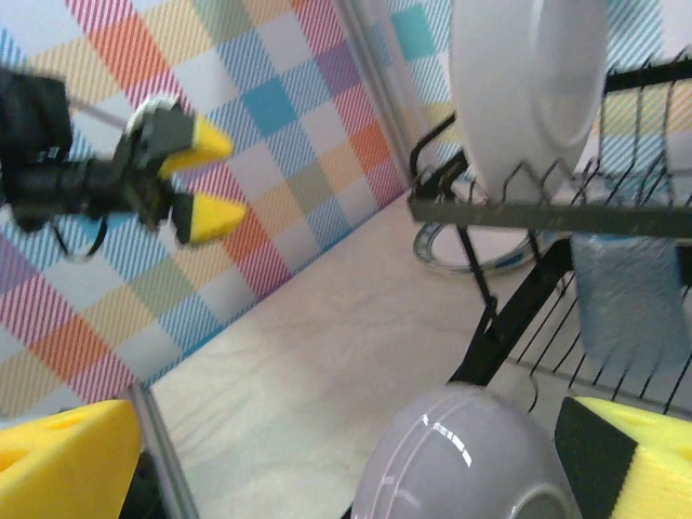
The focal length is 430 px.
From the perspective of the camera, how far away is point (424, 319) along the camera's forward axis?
57.7cm

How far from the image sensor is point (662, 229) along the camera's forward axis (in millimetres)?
188

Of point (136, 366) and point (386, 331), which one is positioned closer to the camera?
point (386, 331)

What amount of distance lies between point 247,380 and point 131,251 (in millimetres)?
305

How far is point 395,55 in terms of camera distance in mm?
845

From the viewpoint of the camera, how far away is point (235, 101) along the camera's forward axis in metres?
0.769

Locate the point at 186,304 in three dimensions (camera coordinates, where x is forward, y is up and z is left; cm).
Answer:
(79.2, -8.1, 28.9)

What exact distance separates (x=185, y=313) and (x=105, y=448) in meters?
0.756

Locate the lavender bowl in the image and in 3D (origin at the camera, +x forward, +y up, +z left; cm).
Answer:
[465, 465], at (22.6, -10.9, -6.7)

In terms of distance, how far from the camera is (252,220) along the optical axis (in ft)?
2.725

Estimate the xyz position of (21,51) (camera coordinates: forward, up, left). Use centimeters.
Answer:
(59.8, 29.7, 45.3)

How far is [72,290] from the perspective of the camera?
0.687 metres

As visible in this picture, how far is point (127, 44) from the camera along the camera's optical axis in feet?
2.176

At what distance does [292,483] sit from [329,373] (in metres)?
0.153

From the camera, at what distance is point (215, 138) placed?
0.357m

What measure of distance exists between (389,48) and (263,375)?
0.670 meters

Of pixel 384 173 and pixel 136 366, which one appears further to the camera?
pixel 384 173

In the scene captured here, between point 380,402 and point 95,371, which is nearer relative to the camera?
point 380,402
